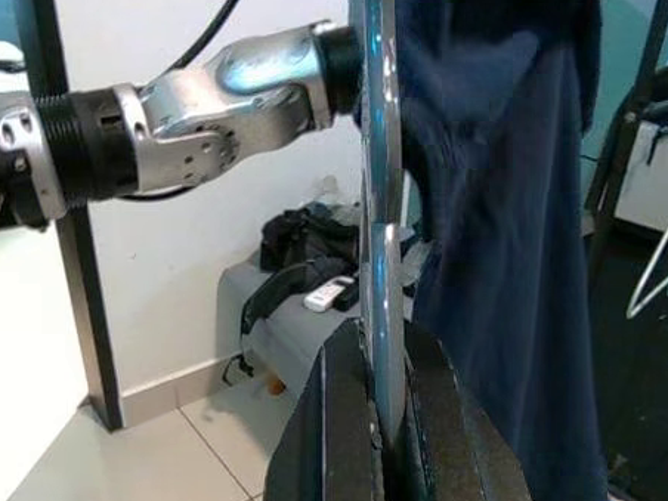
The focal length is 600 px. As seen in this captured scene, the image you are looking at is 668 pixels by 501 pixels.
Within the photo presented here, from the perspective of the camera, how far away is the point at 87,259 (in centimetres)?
96.7

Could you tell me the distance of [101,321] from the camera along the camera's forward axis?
1005 mm

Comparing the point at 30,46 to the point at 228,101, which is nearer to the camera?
the point at 228,101

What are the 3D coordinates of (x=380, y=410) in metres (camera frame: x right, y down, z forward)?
(0.006, 0.021, 0.078)

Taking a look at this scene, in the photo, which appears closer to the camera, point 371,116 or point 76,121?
point 371,116

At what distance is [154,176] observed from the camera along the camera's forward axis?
0.304 metres

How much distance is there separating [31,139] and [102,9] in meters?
0.725

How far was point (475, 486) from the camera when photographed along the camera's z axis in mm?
68

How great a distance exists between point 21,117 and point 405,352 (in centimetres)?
25.5

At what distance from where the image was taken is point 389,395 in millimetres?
78

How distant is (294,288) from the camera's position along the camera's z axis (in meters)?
1.000

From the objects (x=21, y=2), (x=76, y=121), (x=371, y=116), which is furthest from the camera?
(x=21, y=2)

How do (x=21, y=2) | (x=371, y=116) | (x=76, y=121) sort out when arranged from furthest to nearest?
(x=21, y=2) > (x=76, y=121) > (x=371, y=116)

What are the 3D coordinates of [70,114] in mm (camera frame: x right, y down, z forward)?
(-124, -63, 283)

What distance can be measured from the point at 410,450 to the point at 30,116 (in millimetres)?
265

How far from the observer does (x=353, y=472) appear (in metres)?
0.068

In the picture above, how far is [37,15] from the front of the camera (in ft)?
2.849

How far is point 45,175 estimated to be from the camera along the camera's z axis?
0.279 meters

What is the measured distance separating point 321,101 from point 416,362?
0.786ft

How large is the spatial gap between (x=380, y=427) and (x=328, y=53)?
0.247 meters

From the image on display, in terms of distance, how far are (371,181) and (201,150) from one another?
233 millimetres

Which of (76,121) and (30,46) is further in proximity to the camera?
(30,46)

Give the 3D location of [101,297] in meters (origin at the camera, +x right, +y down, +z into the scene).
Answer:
(-0.385, 0.078, 0.997)
